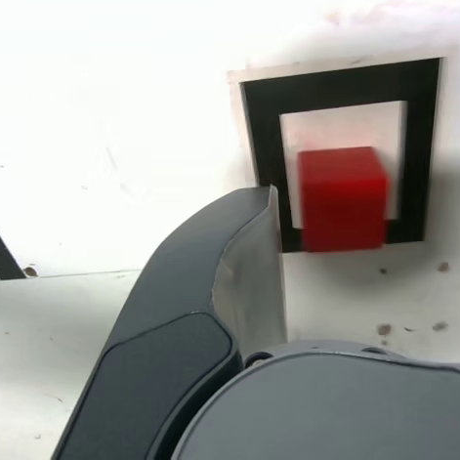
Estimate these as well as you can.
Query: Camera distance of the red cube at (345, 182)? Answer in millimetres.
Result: Depth: 172 mm.
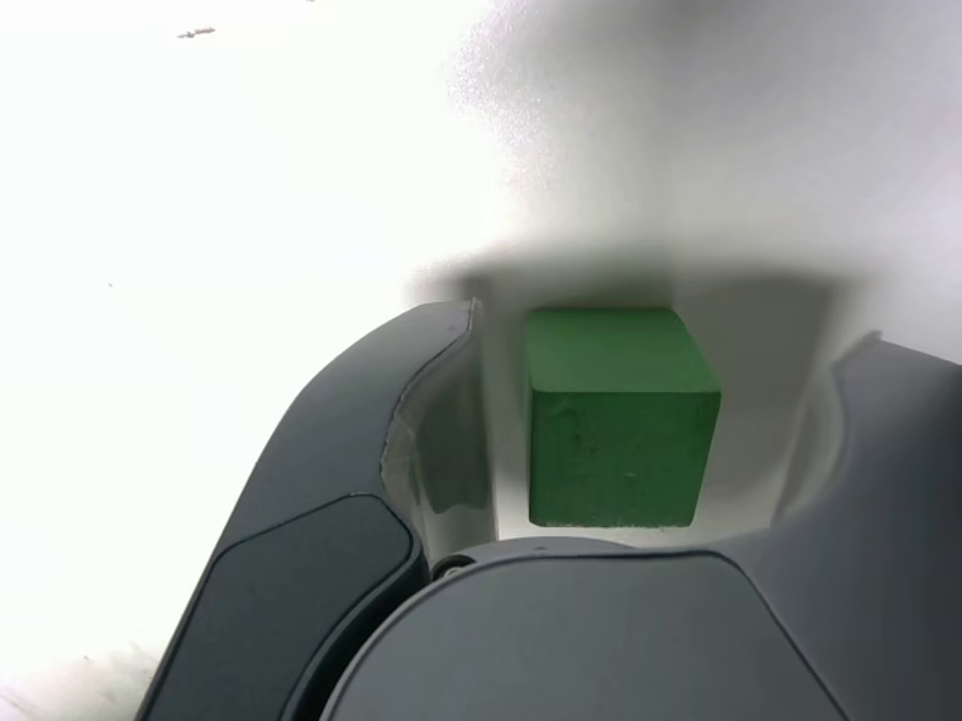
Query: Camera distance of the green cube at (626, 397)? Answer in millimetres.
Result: Depth: 119 mm.
